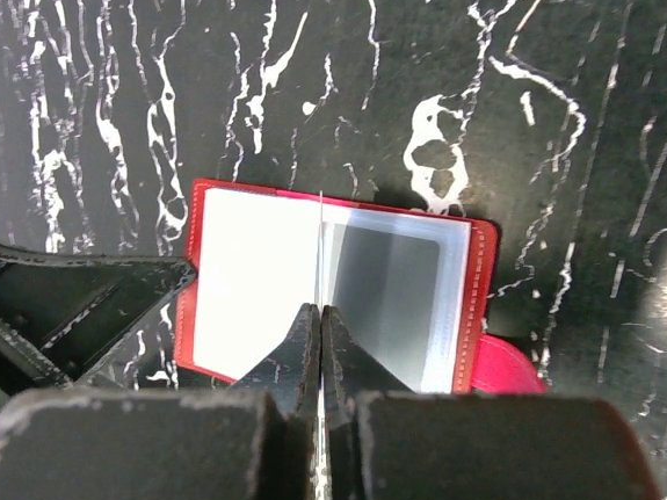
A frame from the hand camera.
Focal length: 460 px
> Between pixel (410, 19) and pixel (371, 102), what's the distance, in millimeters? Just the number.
33
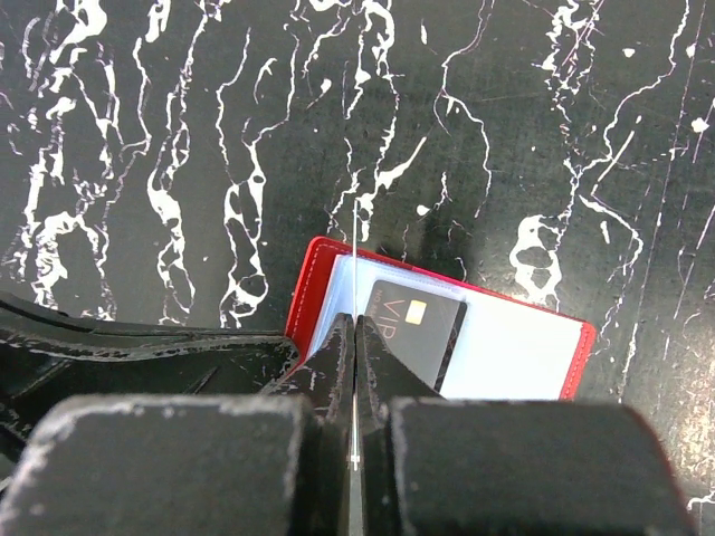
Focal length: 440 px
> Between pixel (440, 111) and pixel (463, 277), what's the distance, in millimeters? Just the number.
89
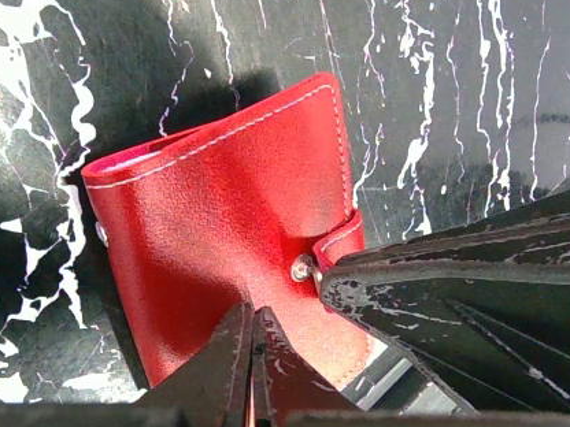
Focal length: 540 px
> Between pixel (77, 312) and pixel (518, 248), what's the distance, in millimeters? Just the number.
103
